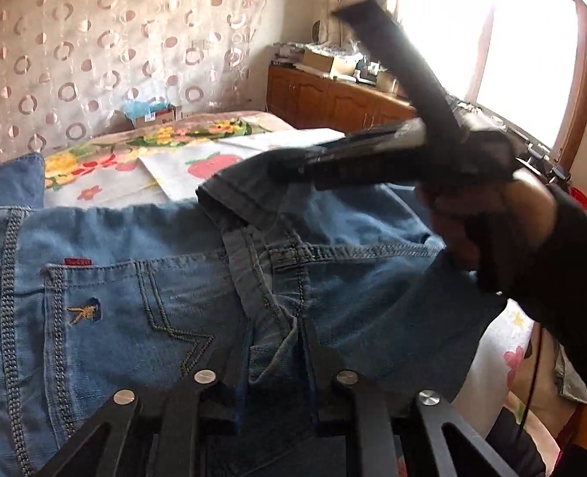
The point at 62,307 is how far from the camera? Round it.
12 cm.
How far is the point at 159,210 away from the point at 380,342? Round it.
19 cm or so.
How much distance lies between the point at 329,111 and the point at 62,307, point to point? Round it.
189 cm or so.
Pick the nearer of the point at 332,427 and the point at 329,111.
I'd say the point at 332,427.
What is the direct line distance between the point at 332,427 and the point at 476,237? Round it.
I get 13 cm.
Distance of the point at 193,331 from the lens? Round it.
It's about 13 cm away.
